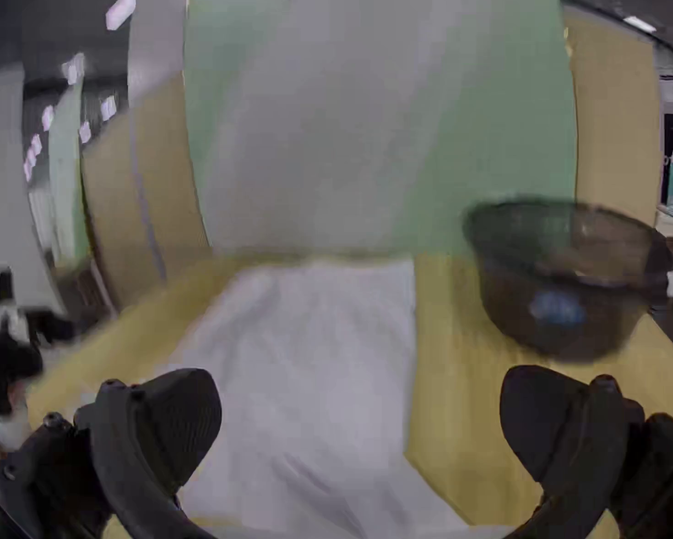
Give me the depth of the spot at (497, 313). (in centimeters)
31.1 centimeters
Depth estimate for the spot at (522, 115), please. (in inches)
16.2 inches
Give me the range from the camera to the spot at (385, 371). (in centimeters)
31.9 centimeters
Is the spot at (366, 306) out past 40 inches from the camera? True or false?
False
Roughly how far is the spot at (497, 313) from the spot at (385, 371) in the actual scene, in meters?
0.174 meters
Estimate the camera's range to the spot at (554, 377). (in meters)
0.059 meters
